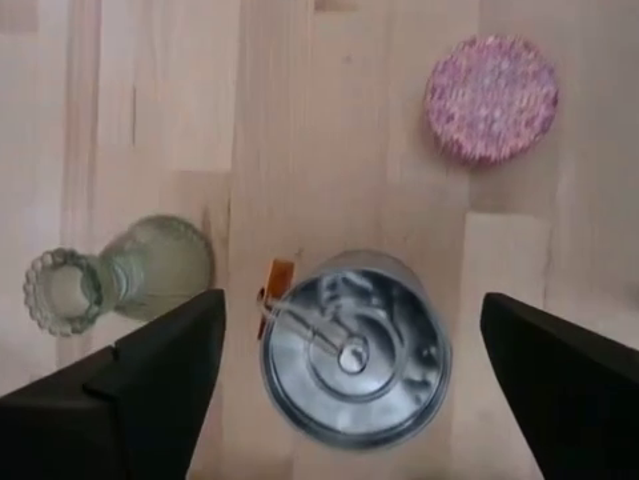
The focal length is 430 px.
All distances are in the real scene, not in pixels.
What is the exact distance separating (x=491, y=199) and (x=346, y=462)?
180 millimetres

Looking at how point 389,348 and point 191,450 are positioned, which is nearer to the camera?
point 191,450

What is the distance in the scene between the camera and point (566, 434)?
7.7 centimetres

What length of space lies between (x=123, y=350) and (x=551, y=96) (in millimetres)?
212

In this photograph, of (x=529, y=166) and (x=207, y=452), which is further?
(x=207, y=452)

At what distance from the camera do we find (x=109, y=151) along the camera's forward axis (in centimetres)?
28.0

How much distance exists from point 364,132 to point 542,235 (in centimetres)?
11.7

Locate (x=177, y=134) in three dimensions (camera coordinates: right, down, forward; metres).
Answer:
(-0.090, -0.067, 0.272)

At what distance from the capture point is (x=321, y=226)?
261 millimetres

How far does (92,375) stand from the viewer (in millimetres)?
64

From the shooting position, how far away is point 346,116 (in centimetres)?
25.6

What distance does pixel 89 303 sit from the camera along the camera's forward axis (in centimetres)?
19.1

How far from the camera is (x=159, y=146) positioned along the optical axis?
27.5cm

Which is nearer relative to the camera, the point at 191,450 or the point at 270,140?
the point at 191,450

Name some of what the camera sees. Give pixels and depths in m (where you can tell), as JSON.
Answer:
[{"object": "orange tag", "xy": [280, 279]}, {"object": "pink speckled holder", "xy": [491, 99], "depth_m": 0.207}, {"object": "olive-green glass holder", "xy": [121, 279]}]

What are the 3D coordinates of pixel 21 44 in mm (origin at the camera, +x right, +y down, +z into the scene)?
(-201, -132, 288)

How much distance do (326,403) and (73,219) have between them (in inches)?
8.53

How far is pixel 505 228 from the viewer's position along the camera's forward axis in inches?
9.63
